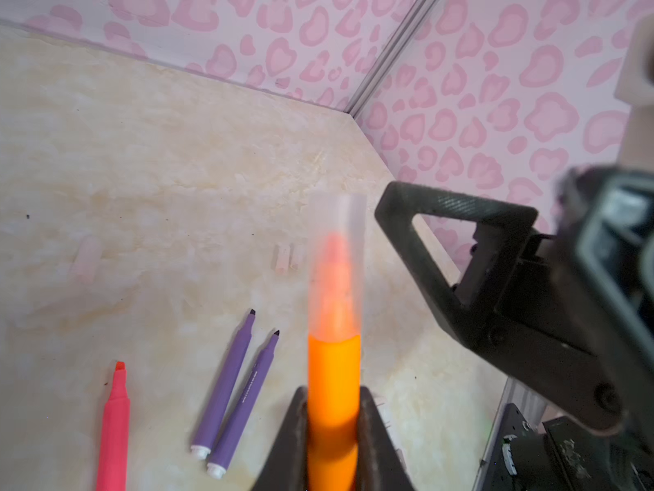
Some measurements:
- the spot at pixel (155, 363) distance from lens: 9.1 inches
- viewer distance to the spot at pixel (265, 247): 14.2 inches
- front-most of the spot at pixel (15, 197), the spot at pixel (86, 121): the spot at pixel (15, 197)
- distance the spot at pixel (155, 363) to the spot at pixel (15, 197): 7.0 inches
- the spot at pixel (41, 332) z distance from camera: 7.9 inches
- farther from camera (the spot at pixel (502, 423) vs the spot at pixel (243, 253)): the spot at pixel (502, 423)
